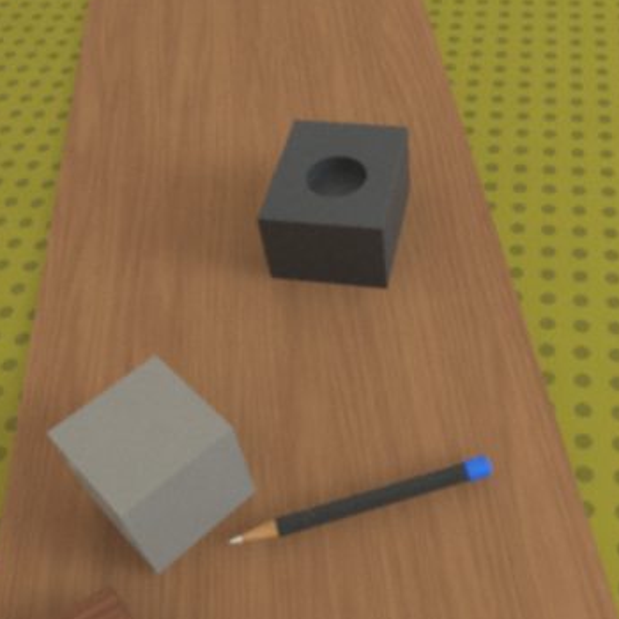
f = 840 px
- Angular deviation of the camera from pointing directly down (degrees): 41
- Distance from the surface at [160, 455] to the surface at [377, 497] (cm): 7.7
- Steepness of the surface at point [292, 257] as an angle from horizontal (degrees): 90
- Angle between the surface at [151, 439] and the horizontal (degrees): 0
